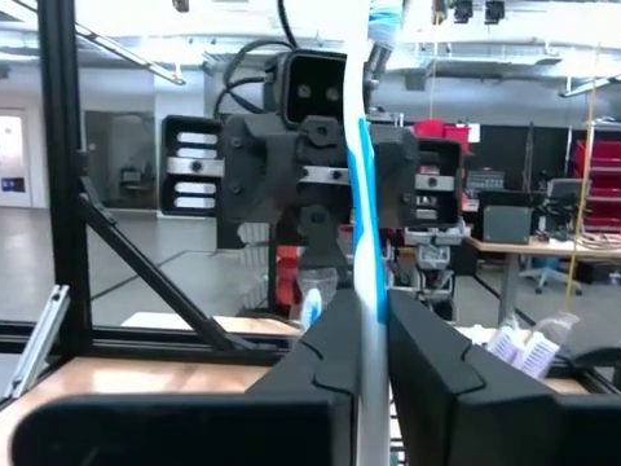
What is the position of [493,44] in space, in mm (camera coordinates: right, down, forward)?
(1943, -1993, 4305)

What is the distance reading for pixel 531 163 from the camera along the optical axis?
4.55 meters

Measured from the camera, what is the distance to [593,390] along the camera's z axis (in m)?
0.54

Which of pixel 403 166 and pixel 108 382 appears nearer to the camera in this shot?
pixel 403 166

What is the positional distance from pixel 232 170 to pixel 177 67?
5.25 meters

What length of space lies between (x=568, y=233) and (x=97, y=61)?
5164mm

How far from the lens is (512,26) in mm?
4044

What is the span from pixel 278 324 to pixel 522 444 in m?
0.71

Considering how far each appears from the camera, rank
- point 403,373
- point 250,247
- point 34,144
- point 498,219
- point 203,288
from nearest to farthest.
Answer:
point 403,373 < point 498,219 < point 250,247 < point 203,288 < point 34,144

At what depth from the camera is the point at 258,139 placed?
231mm

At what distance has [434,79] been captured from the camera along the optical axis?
4474 millimetres

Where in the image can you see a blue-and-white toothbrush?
(361, 209)

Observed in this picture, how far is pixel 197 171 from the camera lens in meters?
0.24

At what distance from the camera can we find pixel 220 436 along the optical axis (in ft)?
0.12

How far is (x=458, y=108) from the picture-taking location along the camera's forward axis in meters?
4.55

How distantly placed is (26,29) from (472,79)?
4.95 metres

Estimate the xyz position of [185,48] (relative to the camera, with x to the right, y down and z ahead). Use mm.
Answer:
(-1438, -2134, 4880)

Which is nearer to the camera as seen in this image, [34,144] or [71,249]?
[71,249]
